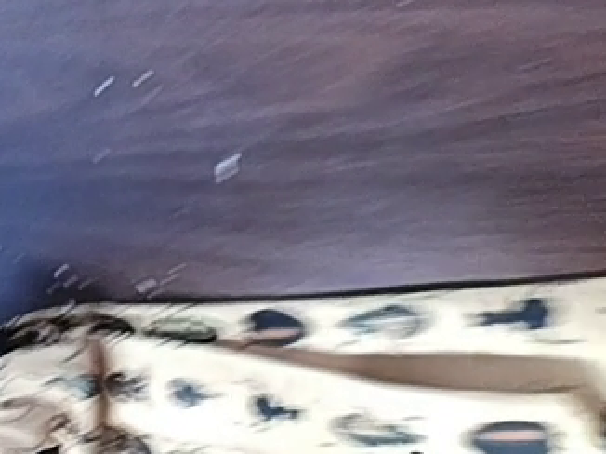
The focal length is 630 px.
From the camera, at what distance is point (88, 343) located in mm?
218

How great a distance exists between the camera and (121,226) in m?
0.22

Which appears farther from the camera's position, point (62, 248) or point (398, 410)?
point (62, 248)

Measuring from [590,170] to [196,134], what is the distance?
12.0 centimetres

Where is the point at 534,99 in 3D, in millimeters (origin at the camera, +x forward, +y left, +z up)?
(141, -55, 29)

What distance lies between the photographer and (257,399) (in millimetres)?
183

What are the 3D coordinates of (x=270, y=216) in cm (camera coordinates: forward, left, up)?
(18.5, 1.0, 0.3)

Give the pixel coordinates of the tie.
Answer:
(387, 389)

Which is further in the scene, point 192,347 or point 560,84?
point 192,347

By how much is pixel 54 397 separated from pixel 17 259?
0.265 feet

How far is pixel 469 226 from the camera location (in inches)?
6.03

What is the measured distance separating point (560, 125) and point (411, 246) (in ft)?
0.16

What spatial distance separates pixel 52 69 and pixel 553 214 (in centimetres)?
19.8

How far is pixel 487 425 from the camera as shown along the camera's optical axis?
144 millimetres

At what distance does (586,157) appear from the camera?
0.445 feet

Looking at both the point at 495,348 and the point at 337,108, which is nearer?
the point at 495,348

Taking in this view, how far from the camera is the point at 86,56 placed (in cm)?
22.6

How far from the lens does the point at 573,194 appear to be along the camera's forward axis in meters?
0.14
